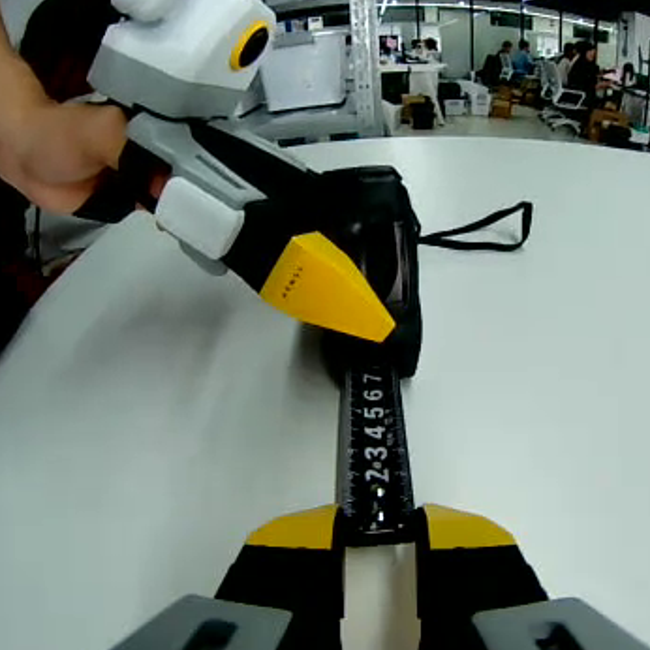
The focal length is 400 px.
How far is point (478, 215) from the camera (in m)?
0.335
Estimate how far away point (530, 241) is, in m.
0.293
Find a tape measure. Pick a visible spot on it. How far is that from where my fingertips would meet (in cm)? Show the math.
Where the fingertips would meet: pixel (396, 500), depth ≈ 12.5 cm
Tape measure: pixel (374, 498), depth ≈ 11.8 cm
Forward = object depth − fingertip depth = 11.8 − 12.5 = -0.7 cm
Right of the fingertips ≈ -0.7 cm
Down from the fingertips ≈ -0.4 cm
Total distance = √(forward² + right² + down²) = √((-0.7)² + (-0.7)² + (-0.4)²) = 1.1 cm
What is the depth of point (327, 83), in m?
1.095
